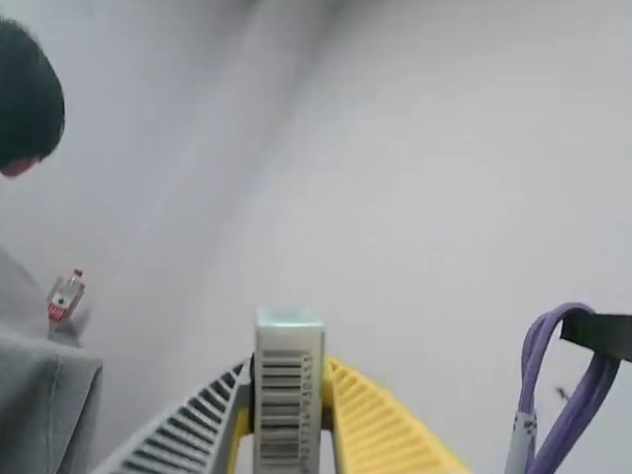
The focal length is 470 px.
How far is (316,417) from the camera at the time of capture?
115 mm

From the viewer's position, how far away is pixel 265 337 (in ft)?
0.366

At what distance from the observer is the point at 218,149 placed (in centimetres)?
159.9

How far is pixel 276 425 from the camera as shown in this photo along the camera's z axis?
0.113m

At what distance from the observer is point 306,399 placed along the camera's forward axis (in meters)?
0.115
